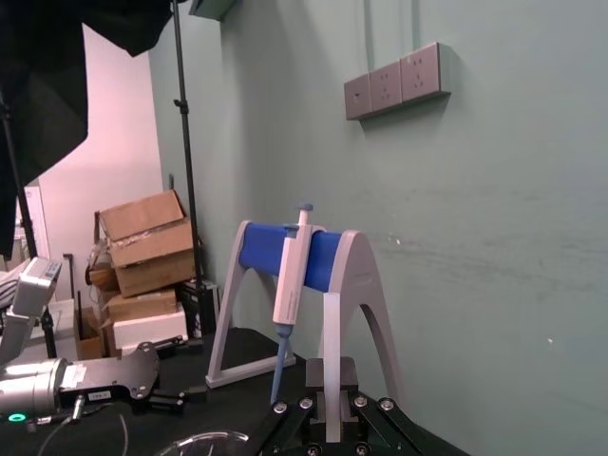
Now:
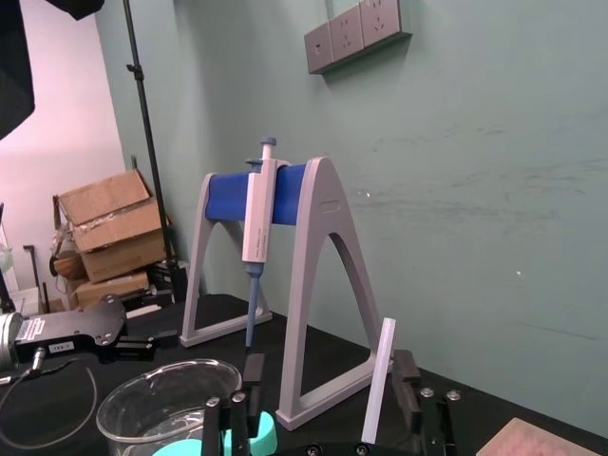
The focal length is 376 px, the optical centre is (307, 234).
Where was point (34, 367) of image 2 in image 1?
[74, 416]
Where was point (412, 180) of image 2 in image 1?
[444, 233]
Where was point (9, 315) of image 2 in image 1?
[57, 361]
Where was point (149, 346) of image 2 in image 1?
[180, 402]
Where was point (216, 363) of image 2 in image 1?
[245, 438]
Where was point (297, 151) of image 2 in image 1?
[329, 193]
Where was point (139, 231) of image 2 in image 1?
[171, 250]
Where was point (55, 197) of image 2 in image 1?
[97, 212]
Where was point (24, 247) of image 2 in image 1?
[63, 255]
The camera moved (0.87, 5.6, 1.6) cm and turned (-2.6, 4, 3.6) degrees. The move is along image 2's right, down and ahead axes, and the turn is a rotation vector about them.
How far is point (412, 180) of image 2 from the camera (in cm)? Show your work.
Match in image 1: (444, 233)
Lens distortion: small
Corrected for the turn = (444, 233) rotated by (2.6, -4, -3.6) degrees = (414, 209)
Shift in y = 209 - 180 = 29 px
Pixels from centre = 209 - 234 = -25 px
Depth = (focal length * move down - pixels from centre * move ahead) / shift = (376 * 5.6 - (-25) * 1.6) / 29 = (2105.6 - (-40)) / 29 = 2145.6 / 29 = 74.0 cm
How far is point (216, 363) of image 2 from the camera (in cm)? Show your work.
Match in image 1: (245, 438)
Lens distortion: small
Corrected for the turn = (245, 438) rotated by (2.6, -4, -3.6) degrees = (232, 423)
Shift in y = 423 - 363 = 60 px
Pixels from centre = 423 - 234 = 189 px
Depth = (focal length * move down - pixels from centre * move ahead) / shift = (376 * 5.6 - 189 * 1.6) / 60 = (2105.6 - 302.4) / 60 = 1803.2 / 60 = 30.1 cm
